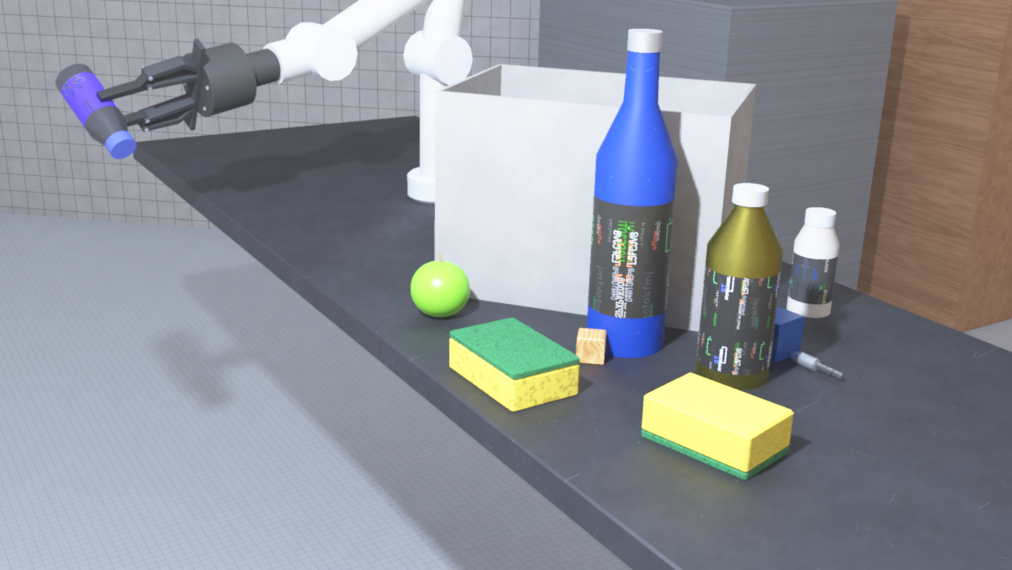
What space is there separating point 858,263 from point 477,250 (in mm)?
1958

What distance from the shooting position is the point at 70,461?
87.08 inches

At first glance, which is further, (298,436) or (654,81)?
(298,436)

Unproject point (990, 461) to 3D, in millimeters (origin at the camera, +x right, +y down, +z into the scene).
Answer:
(385, 140, 876)

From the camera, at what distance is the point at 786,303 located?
120.0 centimetres

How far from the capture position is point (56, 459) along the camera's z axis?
2.22 m

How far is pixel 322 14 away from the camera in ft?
11.10

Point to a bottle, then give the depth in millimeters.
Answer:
[814, 265], 1142 millimeters

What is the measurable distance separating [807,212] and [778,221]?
1.57 meters

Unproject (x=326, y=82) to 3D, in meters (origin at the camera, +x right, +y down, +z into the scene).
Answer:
(-0.563, -0.633, 3.455)

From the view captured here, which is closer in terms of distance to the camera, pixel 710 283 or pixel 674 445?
pixel 674 445

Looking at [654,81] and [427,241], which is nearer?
[654,81]

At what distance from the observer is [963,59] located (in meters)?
2.79

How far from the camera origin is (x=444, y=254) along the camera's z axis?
1.18 m

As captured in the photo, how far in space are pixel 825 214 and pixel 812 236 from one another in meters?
0.03

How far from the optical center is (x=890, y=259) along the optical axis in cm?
309.0

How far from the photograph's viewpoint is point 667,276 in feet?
3.44

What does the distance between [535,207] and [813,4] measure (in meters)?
1.63

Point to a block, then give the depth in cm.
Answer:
(591, 346), 102.7 cm
